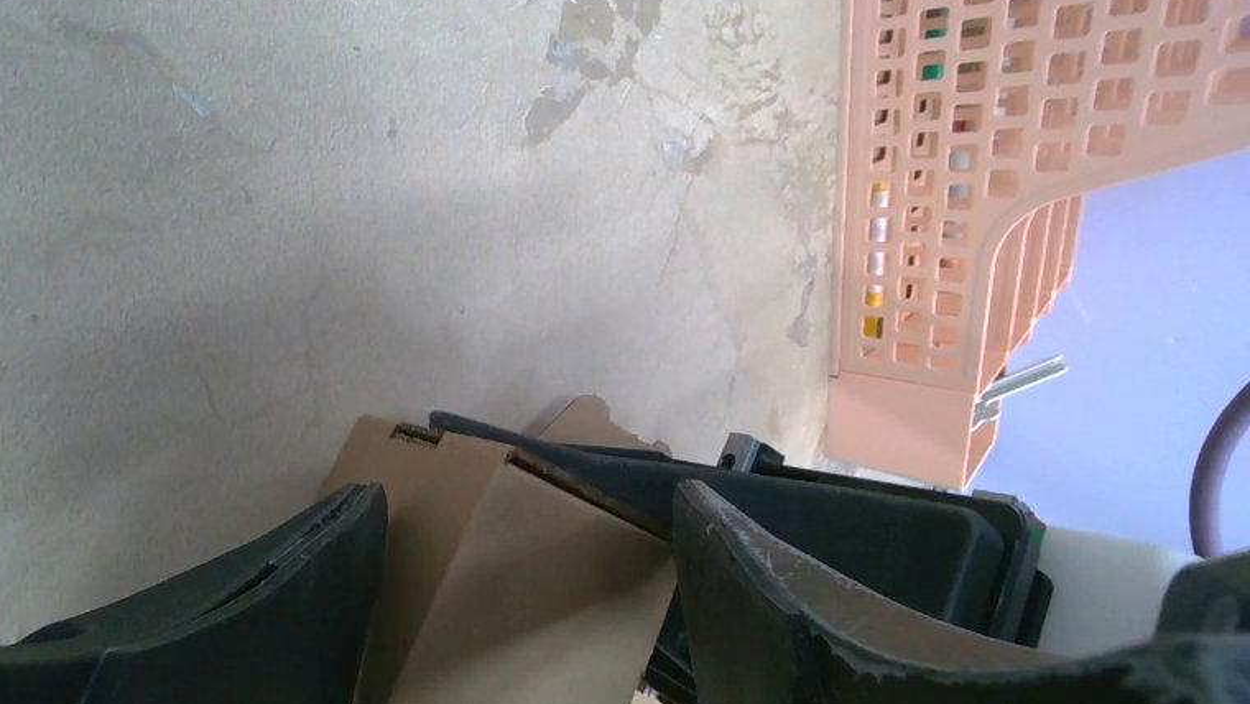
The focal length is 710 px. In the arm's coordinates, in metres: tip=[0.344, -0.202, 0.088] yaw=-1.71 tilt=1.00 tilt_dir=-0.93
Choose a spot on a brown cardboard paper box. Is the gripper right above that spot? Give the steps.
Brown cardboard paper box: at (525, 592)
Going straight down, the gripper lands at: (332, 430)
Offset right in the picture ≈ -0.010 m, ignoring height (the point only appears right of the landing spot because of the viewpoint)
Offset up in the picture ≈ -0.014 m
Picture right, in the arm's axes = (cos(yaw), sin(yaw)) = (cos(-1.71), sin(-1.71)) = (-0.139, -0.990)
Picture up, in the arm's axes = (-sin(yaw), cos(yaw)) = (0.990, -0.139)
Move = offset right · picture right + offset up · picture up = -0.010 · (-0.139, -0.990) + (-0.014) · (0.990, -0.139) = (-0.012, 0.012) m
New position = tip + move = (0.344, -0.202) + (-0.012, 0.012) = (0.332, -0.190) m
Distance to move = √((-0.012)² + 0.012²) = 0.017 m
Lined up (within 0.02 m)? 0.017 < 0.02, so yes
